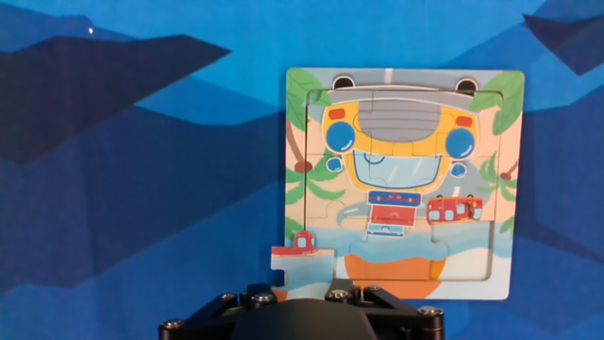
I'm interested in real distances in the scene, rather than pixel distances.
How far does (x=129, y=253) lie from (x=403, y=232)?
17.7 cm

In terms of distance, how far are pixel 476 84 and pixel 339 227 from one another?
123 millimetres

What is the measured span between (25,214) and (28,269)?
3.6 centimetres

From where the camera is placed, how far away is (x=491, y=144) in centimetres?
27.0

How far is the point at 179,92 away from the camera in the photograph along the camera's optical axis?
0.265 m

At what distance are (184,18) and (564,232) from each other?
0.919ft

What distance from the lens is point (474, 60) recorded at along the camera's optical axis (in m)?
0.268

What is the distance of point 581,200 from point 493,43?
0.390ft

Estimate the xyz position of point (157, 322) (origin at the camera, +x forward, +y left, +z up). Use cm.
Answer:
(28.2, 9.8, -9.6)

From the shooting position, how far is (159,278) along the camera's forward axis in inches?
10.98

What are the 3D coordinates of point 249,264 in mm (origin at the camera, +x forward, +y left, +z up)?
(279, 37, -58)

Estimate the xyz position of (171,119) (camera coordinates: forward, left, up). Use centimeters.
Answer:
(26.7, 8.4, 3.5)

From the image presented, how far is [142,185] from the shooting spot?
10.68 inches

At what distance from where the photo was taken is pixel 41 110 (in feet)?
0.868

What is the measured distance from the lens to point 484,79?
266 mm

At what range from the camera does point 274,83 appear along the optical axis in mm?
266

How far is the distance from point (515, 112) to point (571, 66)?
0.155 ft

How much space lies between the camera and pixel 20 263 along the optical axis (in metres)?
0.276
